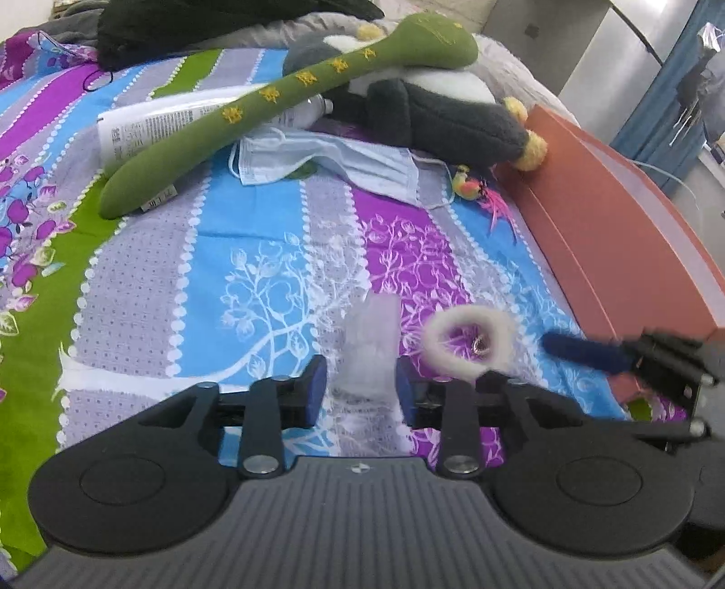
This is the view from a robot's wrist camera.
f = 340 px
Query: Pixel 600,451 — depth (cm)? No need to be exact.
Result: roughly 5 cm
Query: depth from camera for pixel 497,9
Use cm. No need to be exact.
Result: roughly 139 cm
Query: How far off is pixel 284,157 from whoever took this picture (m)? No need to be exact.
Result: roughly 0.26 m
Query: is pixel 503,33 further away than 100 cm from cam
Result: yes
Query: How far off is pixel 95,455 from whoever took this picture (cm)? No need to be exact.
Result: roughly 5 cm
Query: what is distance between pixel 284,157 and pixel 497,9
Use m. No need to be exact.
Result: roughly 2.08 m
